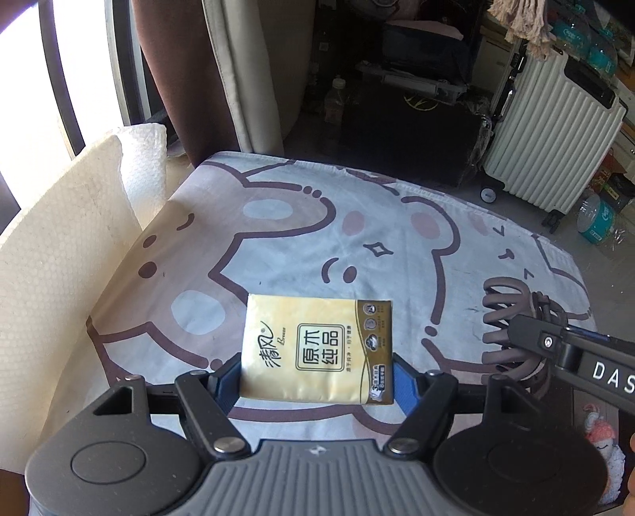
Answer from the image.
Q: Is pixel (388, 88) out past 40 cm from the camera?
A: yes
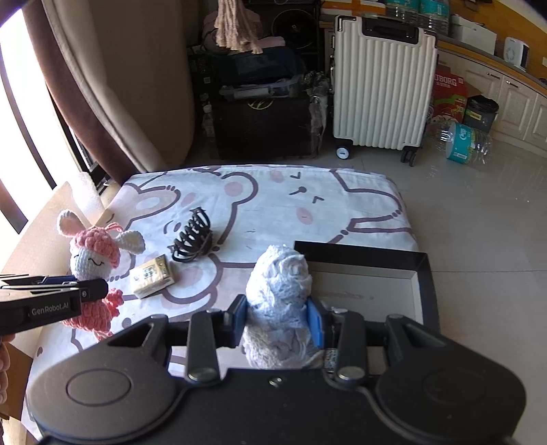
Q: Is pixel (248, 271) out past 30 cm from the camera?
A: yes
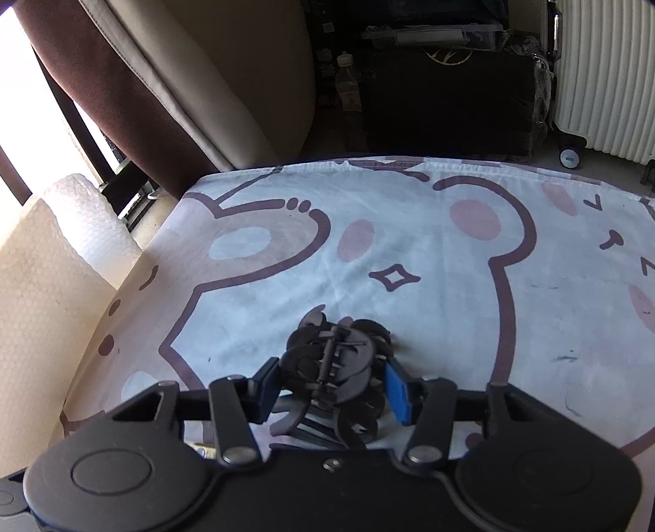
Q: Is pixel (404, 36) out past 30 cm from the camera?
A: yes
